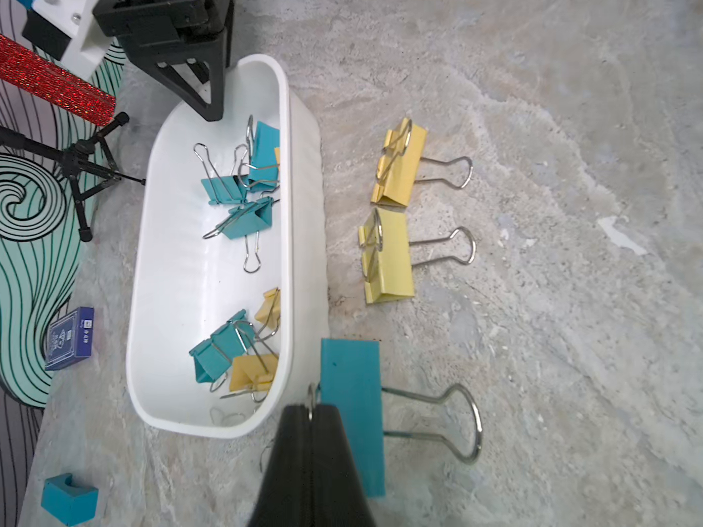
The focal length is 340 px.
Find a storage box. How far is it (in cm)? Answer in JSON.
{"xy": [171, 256], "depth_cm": 30.8}
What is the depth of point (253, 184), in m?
0.299
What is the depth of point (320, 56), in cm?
30.9
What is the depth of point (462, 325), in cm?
19.2
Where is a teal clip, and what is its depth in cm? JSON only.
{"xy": [352, 413], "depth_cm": 12.0}
